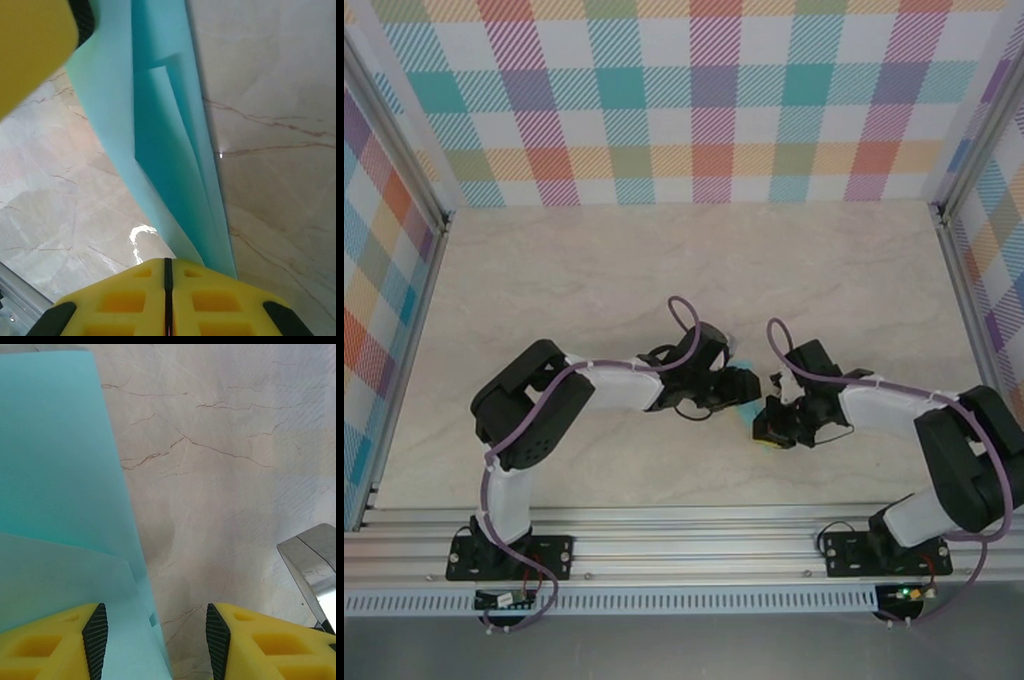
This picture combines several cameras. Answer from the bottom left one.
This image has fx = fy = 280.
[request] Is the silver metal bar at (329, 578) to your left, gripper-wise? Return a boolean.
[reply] false
